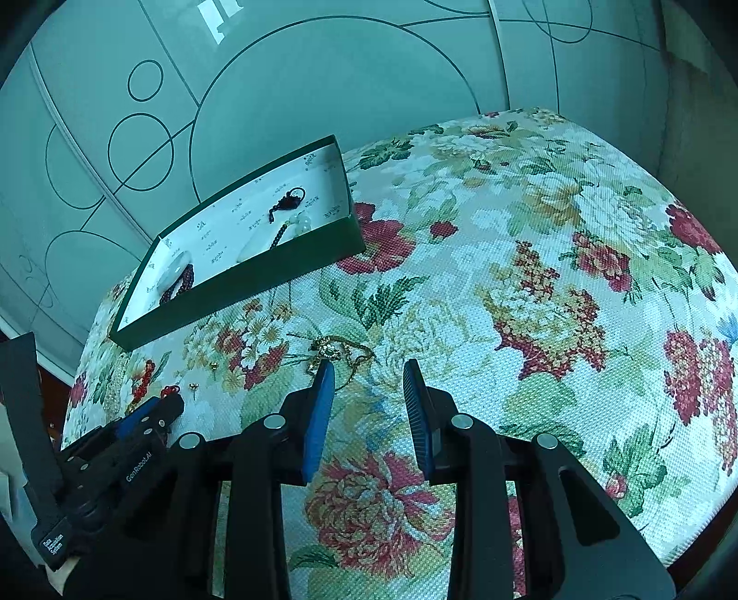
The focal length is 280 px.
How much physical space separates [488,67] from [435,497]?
51.7cm

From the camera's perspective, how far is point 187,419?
0.17 meters

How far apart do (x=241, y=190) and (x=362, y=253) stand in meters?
0.25

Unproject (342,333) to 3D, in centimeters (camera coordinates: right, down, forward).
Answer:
(-1.7, 2.3, 17.7)

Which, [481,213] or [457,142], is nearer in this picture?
[481,213]

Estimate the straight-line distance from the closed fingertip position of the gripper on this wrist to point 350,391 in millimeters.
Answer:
29

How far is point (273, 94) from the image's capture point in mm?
312

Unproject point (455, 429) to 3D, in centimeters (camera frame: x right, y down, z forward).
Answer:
(2.5, 3.8, 7.3)

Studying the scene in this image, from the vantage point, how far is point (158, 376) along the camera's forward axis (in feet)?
0.71

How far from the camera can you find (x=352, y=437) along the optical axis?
135 mm

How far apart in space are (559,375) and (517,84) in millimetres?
473

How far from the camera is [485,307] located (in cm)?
15.6

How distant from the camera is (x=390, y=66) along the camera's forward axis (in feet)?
1.00

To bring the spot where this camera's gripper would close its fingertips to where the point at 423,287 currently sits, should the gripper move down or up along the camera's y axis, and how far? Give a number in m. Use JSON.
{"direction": "up", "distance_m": 0.043}

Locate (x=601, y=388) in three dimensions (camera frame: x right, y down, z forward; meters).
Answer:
(0.118, 0.046, 0.103)

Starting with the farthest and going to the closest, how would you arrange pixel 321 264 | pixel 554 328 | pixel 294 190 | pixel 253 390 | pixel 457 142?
pixel 294 190, pixel 457 142, pixel 321 264, pixel 253 390, pixel 554 328

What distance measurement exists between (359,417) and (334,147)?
1.069 feet

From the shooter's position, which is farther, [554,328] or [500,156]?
[500,156]

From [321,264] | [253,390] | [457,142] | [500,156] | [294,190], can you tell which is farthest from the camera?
[294,190]

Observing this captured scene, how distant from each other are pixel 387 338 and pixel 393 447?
0.209ft

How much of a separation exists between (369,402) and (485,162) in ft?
0.80

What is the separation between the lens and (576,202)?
0.587 feet

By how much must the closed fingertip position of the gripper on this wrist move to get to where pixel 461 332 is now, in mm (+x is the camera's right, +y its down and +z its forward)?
(50, -17, 22)

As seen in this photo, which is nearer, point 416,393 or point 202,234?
point 416,393

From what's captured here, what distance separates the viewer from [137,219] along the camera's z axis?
403 millimetres

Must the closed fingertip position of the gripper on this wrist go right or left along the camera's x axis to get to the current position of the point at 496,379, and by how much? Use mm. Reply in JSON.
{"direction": "right", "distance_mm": 63}

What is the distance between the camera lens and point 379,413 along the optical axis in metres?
0.14
